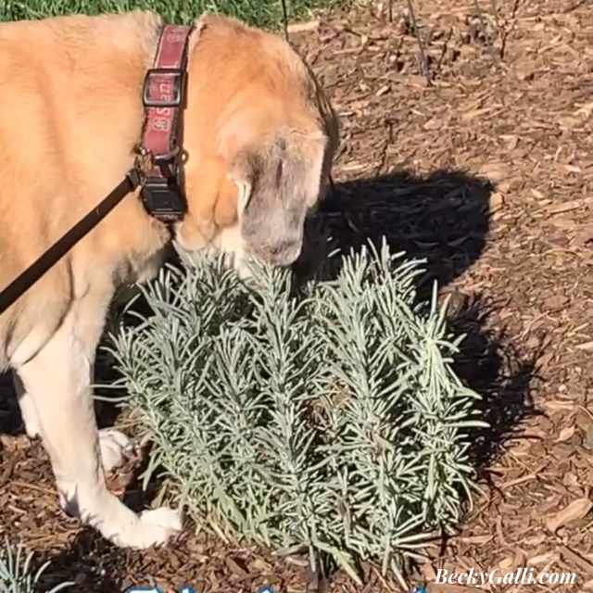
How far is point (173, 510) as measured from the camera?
11.3ft

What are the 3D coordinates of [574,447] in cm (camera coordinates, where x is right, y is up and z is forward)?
(80, -44, 349)

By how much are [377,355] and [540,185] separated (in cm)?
183

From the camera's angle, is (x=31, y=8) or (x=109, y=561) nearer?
(x=109, y=561)

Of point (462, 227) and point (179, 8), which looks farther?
point (179, 8)

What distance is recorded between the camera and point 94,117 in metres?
3.20

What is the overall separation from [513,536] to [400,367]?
568 millimetres

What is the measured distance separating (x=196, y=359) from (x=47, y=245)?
49 centimetres

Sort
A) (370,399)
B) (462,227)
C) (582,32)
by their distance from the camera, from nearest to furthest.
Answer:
1. (370,399)
2. (462,227)
3. (582,32)

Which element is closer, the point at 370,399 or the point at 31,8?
the point at 370,399

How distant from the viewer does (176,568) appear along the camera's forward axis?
3.31 metres

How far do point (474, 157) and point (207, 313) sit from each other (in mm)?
2069

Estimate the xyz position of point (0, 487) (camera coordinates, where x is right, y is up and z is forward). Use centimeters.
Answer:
(-90, -58, 369)

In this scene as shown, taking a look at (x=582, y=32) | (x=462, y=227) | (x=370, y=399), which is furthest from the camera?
(x=582, y=32)

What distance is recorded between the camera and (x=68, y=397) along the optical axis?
327 cm

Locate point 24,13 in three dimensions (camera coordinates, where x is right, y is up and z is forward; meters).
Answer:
(-1.36, 1.42, 6.10)

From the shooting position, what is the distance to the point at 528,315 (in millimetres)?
4023

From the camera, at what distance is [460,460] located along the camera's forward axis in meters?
3.27

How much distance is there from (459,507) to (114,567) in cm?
96

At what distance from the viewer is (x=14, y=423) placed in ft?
13.2

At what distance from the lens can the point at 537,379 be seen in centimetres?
376

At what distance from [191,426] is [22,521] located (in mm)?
730

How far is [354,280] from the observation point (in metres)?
3.22
